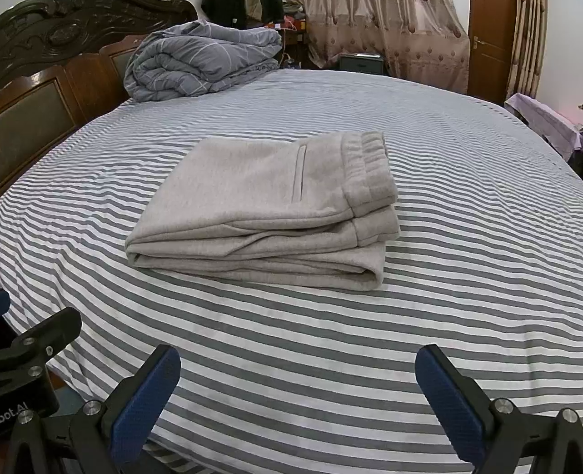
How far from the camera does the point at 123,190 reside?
1.452 feet

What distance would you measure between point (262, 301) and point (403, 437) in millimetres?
185

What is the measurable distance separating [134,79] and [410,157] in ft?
3.999

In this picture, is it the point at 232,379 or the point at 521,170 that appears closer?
the point at 232,379

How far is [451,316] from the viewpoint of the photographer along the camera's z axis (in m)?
0.243

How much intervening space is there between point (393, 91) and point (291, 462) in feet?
3.926

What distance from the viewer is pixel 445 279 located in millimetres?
278

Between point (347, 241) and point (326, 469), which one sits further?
point (347, 241)

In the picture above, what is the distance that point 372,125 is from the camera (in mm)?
615

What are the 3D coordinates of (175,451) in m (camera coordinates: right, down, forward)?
(-0.108, 0.189, 0.179)

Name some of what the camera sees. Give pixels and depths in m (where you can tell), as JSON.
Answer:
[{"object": "pants", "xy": [264, 211], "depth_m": 0.274}, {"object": "bundled blue-grey quilt", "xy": [200, 61], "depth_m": 0.897}, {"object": "dark carved wooden headboard", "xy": [27, 70]}]

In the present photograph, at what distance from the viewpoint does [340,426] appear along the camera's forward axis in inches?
7.28

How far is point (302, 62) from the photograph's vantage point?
2989 millimetres

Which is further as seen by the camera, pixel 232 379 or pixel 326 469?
pixel 232 379

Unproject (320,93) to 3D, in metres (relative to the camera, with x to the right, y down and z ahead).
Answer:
(0.096, -0.497, 0.867)

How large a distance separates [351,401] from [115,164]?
64.7cm

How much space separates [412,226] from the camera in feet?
1.123

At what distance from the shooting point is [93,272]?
30.5 centimetres
